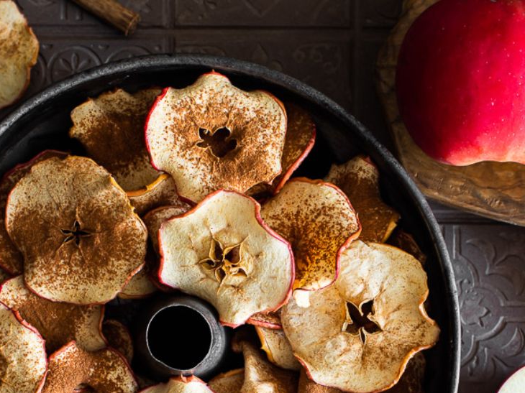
From one end to the other, the apple chip with red skin at (363,320) is roughly 3 inches.
